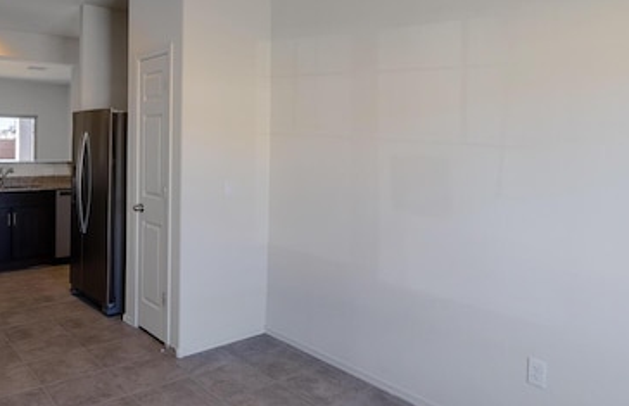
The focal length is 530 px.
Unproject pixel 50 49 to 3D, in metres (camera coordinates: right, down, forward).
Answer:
(-3.09, -1.80, 5.85)

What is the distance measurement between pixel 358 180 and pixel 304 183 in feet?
1.62

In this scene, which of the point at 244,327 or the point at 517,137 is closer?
the point at 517,137

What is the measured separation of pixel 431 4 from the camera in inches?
115

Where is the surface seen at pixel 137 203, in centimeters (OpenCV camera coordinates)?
(-139, 0, 401)

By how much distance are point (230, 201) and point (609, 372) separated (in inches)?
94.6

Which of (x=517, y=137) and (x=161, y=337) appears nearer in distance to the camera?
(x=517, y=137)

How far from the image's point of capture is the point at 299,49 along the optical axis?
3673 mm

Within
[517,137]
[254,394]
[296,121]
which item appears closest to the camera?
[517,137]

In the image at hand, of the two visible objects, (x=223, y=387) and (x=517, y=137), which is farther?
(x=223, y=387)

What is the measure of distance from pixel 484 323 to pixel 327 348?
121 centimetres

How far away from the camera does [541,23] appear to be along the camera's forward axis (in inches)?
98.8

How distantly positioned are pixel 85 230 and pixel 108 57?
64.9 inches

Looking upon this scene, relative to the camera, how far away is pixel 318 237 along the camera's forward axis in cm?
363

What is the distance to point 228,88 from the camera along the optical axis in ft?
12.1

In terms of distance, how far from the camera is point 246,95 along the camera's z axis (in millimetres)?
3797

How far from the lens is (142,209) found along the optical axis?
13.0ft

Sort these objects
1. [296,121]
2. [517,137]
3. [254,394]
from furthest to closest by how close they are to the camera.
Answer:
[296,121], [254,394], [517,137]

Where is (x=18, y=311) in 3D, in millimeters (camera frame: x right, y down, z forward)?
(-2546, 933, 4331)

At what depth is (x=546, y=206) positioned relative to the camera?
99.6 inches

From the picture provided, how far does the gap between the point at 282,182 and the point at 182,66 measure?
1.09 m

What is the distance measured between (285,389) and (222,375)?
430mm

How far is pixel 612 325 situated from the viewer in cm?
236
